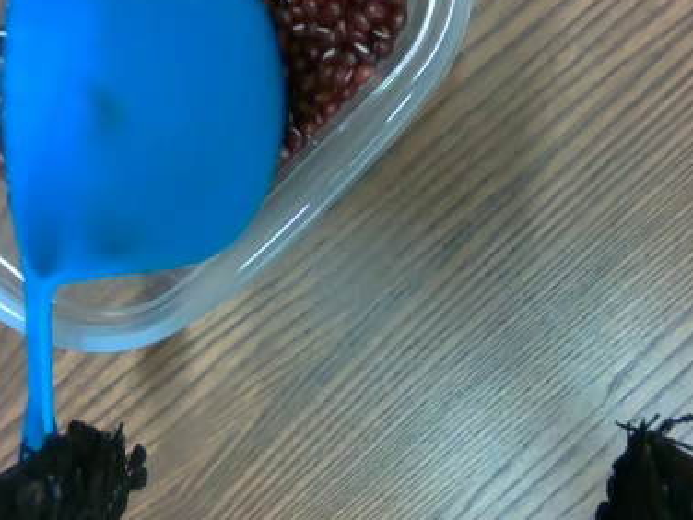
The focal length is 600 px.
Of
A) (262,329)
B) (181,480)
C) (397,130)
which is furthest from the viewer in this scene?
(181,480)

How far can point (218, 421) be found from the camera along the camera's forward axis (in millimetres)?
254

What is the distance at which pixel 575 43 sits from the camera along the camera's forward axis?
20.9 cm

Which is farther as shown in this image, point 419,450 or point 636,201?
point 419,450

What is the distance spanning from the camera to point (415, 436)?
0.26 m

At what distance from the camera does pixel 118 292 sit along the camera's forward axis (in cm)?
18.3

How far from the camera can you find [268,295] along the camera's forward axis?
9.36 inches

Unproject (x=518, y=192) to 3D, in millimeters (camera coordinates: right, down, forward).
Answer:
(66, -26, 224)

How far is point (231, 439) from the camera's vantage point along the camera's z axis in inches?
10.09

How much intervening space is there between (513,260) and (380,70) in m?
0.10

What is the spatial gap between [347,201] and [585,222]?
93 mm

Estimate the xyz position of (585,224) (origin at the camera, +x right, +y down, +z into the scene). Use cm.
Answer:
(9.3, -1.4, 22.8)

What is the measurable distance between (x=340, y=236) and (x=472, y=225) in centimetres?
5.1

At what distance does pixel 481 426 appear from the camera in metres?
0.25

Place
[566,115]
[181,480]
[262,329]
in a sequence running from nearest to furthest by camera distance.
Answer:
1. [566,115]
2. [262,329]
3. [181,480]

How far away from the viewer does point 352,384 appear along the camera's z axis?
0.815ft

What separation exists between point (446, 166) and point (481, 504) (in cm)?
15.1

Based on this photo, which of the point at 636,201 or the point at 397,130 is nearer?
the point at 397,130

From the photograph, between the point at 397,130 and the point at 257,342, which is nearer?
the point at 397,130

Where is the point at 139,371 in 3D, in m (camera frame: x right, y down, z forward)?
(-0.084, 0.045, 0.248)

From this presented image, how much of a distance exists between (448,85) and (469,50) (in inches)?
0.55

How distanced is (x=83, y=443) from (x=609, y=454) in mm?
234

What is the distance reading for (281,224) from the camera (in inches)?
6.23
